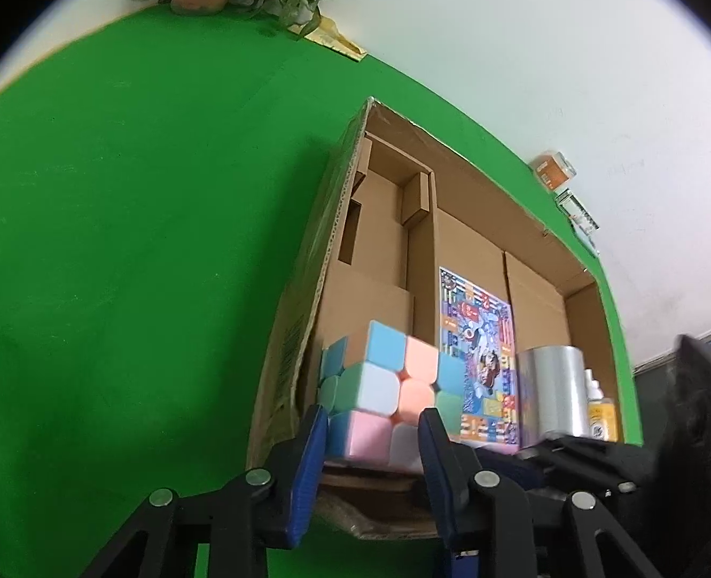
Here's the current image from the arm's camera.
> What's the camera's distance to the open brown cardboard box at (315, 278)? Answer in cm. Answer in JSON.
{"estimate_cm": 15.9}
> Give the depth of the point at (122, 193) relative to the camera. Answer in cm. Answer in JSON.
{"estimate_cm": 20.3}
> What distance is the pastel-coloured plastic puzzle cube at (388, 394) from the camera at? Answer in cm. Answer in JSON.
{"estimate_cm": 11.9}
> distance camera the point at (232, 114)
Answer in cm. Answer in JSON.
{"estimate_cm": 29.6}
> Work out how far the point at (362, 386) is from the camera's viewpoint. Answer in cm. Answer in JSON.
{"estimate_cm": 11.6}
> Is the distance from the camera to the point at (528, 111) greater than the distance to the point at (633, 244)? Answer in JSON.
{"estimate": false}
